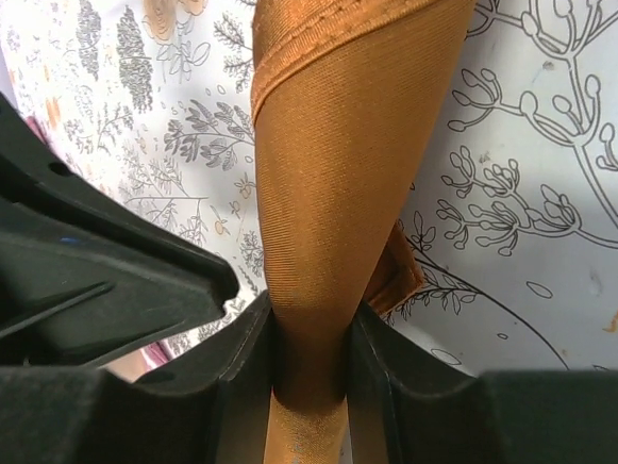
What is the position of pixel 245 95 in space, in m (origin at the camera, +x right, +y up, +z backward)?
(-0.029, 0.062, -0.190)

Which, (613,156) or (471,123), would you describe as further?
(471,123)

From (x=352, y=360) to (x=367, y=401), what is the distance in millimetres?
28

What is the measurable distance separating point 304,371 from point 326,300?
0.027 m

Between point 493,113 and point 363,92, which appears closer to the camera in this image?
point 363,92

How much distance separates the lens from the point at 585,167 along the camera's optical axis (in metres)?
0.095

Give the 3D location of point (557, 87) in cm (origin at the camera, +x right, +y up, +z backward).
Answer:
(5.7, 3.3, -9.6)

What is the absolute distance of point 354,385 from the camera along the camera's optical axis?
0.106 meters

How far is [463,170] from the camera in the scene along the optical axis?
0.390ft

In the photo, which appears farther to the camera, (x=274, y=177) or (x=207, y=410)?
(x=274, y=177)

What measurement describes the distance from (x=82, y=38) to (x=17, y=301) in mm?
286

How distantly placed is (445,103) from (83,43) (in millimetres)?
339

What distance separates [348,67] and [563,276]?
75 mm

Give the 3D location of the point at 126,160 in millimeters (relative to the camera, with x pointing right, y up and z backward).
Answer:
(-147, 57, -337)

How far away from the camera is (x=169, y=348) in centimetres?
37.9

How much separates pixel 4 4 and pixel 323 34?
661 mm

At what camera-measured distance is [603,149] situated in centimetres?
9.2

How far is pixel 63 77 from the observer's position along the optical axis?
0.420 metres

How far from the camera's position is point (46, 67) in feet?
1.522

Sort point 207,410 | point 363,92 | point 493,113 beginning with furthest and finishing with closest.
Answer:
1. point 493,113
2. point 363,92
3. point 207,410

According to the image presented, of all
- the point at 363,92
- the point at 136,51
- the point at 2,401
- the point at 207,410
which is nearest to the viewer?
the point at 2,401

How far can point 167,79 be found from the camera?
24.7 cm

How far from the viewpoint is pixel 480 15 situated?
0.105 m
